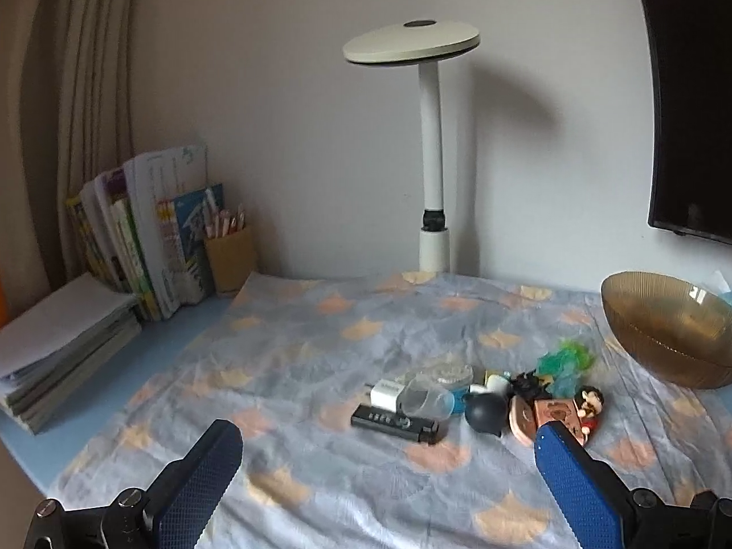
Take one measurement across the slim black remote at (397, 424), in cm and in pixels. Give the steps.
True size ≈ 8.4 cm
Endpoints: (352, 414), (438, 434)
Size in pixels = sqrt((438 - 352)^2 + (434 - 414)^2) = 88 px
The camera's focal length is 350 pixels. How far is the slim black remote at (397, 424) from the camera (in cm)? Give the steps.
Distance = focal length * true size / size in pixels = 350 * 8.4 / 88 = 33.4 cm
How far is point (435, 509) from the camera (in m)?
0.24
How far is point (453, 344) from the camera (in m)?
0.44
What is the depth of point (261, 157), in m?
0.58
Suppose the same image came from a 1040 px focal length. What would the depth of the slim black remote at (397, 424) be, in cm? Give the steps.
Distance = focal length * true size / size in pixels = 1040 * 8.4 / 88 = 99.3 cm
